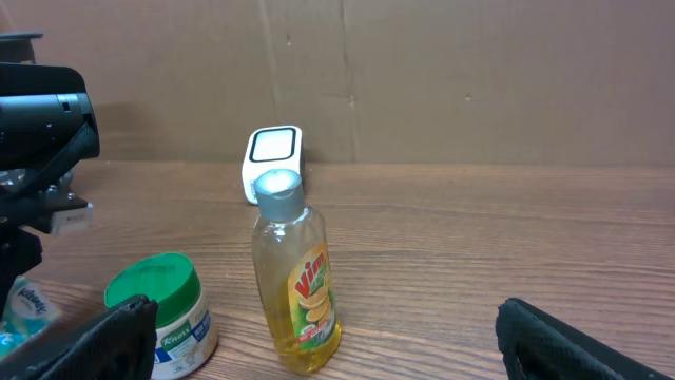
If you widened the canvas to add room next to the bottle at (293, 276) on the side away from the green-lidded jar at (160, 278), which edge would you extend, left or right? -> right
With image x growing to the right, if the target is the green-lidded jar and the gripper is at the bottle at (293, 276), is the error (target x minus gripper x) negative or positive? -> negative
